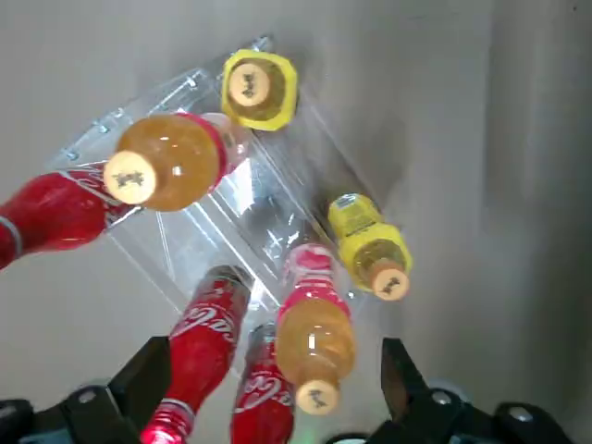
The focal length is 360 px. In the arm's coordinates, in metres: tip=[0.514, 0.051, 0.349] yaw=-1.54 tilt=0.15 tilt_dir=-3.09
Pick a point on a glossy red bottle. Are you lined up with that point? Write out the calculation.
Glossy red bottle: pixel (60, 212)
Where the gripper would land: (294, 194)
Offset right in the picture ~ -0.127 m
Offset up in the picture ~ 0.046 m (measured parallel to the ground, though from here the point appears below the landing spot)
Picture right, in the arm's axes = (cos(yaw), sin(yaw)) = (cos(-1.54), sin(-1.54)) = (0.031, -1.000)
Picture up, in the arm's axes = (-sin(yaw), cos(yaw)) = (1.000, 0.031)
Move = offset right * picture right + offset up * picture up = -0.127 * (0.031, -1.000) + 0.046 * (1.000, 0.031) = (0.042, 0.128) m
Goal = tip + move = (0.514, 0.051) + (0.042, 0.128) = (0.556, 0.179) m
Distance to move = sqrt(0.042**2 + 0.128**2) = 0.135 m
Lined up (within 0.02 m)? 0.135 >= 0.02, so no
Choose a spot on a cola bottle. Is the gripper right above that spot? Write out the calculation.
Cola bottle: pixel (204, 337)
Where the gripper would land: (294, 194)
Offset right in the picture ~ -0.059 m
Offset up in the picture ~ -0.052 m
Picture right, in the arm's axes = (cos(yaw), sin(yaw)) = (cos(-1.54), sin(-1.54)) = (0.031, -1.000)
Picture up, in the arm's axes = (-sin(yaw), cos(yaw)) = (1.000, 0.031)
Move = offset right * picture right + offset up * picture up = -0.059 * (0.031, -1.000) + (-0.052) * (1.000, 0.031) = (-0.054, 0.057) m
Goal = tip + move = (0.514, 0.051) + (-0.054, 0.057) = (0.460, 0.108) m
Distance to move = sqrt((-0.054)**2 + 0.057**2) = 0.079 m
Lined up (within 0.02 m)? 0.079 >= 0.02, so no
